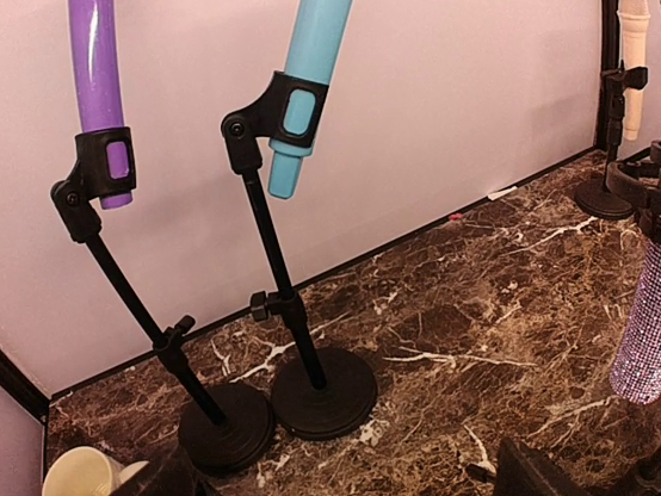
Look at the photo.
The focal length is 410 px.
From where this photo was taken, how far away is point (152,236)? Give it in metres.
~0.471 metres
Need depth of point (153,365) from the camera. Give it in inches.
~19.9 inches
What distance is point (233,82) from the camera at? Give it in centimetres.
~42.5 centimetres
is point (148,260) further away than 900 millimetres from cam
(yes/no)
no
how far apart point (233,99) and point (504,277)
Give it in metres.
~0.402 metres
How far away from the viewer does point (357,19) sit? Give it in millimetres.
~444 millimetres
